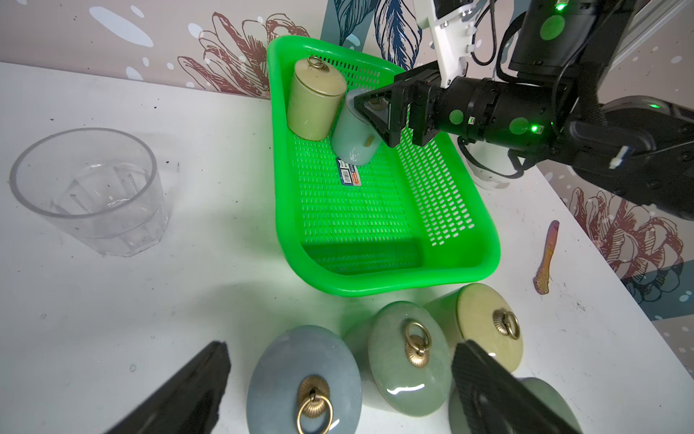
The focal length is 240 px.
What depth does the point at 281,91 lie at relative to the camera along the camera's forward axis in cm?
29.7

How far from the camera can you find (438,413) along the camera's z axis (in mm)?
269

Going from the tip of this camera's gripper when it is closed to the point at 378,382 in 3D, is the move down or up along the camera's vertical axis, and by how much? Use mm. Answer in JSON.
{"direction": "down", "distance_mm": 70}

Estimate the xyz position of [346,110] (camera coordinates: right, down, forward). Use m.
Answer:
(0.006, -0.140, 0.358)

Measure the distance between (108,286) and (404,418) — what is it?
316 mm

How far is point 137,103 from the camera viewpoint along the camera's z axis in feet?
1.101

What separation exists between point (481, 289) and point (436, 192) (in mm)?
144

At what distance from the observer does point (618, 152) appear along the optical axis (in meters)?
0.178

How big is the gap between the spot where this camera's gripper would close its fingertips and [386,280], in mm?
126

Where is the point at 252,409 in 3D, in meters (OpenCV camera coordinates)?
(-0.056, 0.114, 0.151)

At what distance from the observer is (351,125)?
0.360 metres

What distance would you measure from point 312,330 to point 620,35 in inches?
11.95

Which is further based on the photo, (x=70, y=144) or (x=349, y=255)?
(x=349, y=255)

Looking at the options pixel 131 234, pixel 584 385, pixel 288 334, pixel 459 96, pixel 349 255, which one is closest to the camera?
pixel 288 334

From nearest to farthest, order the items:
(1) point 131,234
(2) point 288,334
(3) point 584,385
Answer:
1. (2) point 288,334
2. (1) point 131,234
3. (3) point 584,385

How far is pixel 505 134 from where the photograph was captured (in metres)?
0.238

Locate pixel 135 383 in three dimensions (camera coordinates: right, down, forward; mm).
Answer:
(-171, 133, 200)

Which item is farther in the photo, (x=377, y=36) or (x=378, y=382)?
(x=377, y=36)

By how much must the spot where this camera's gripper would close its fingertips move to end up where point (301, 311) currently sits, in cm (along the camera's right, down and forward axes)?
(-4.6, 5.4, 17.7)

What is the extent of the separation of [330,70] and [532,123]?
260 millimetres

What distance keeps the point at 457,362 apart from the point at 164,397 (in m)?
0.098

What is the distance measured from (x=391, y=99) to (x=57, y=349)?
0.360m

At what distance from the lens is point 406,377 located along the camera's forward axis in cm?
18.6

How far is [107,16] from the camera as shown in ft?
1.062

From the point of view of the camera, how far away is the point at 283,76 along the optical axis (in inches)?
14.69

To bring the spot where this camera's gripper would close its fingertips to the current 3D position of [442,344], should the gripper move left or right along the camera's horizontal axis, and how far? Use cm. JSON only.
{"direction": "right", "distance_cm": 8.8}

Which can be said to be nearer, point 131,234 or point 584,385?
point 131,234
